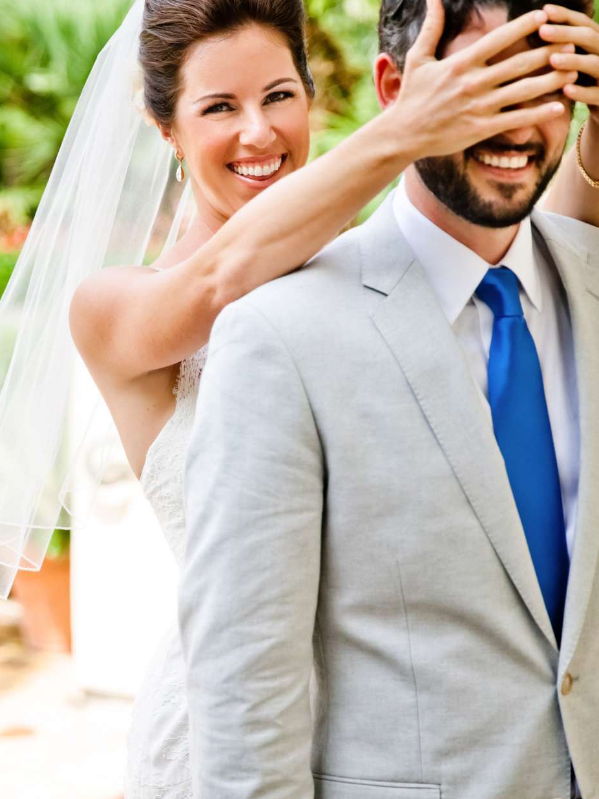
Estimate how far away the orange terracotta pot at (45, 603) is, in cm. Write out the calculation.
Opposite edges: (48, 555), (49, 652)
Physical size ≈ 36.6 cm
Size in pixels = sqrt((49 - 48)^2 + (652 - 555)^2) = 97 px
Focal length ≈ 1670 px
Distance from the camera = focal length * physical size / size in pixels = 1670 * 36.6 / 97 = 630.1 cm
